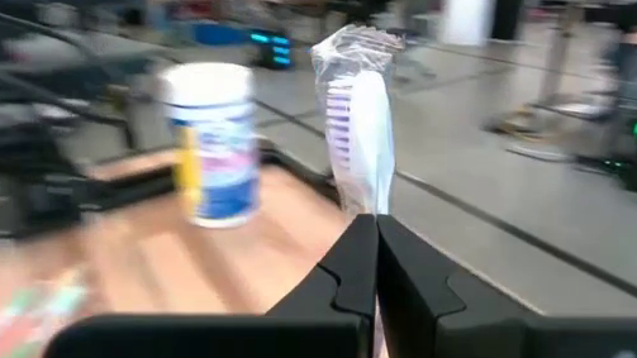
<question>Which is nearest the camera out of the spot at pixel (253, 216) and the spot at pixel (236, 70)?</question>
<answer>the spot at pixel (236, 70)</answer>
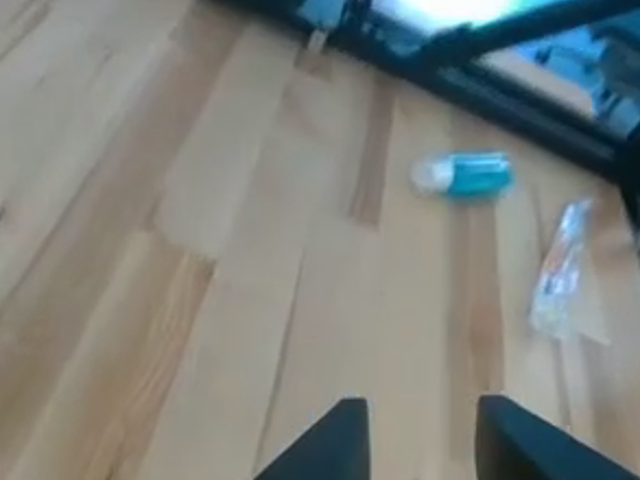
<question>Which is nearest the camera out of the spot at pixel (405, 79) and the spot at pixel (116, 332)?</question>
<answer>the spot at pixel (116, 332)</answer>
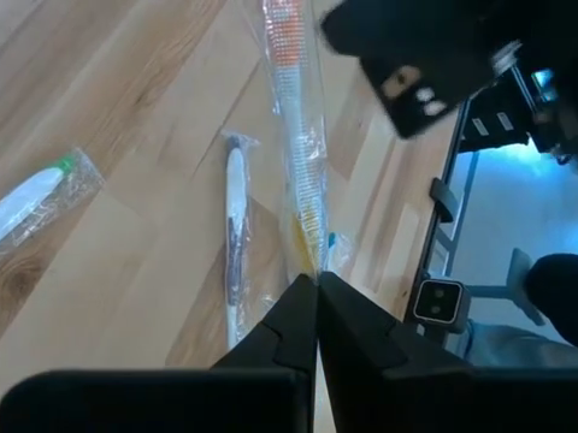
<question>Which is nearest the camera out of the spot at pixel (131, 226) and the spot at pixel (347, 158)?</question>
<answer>the spot at pixel (131, 226)</answer>
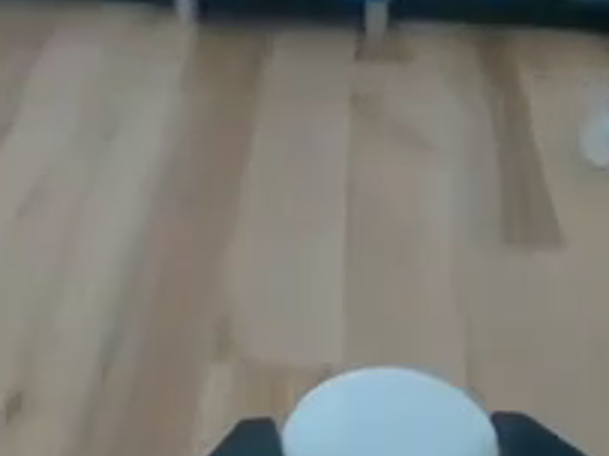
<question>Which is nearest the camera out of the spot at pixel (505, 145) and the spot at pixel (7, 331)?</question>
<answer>the spot at pixel (7, 331)</answer>
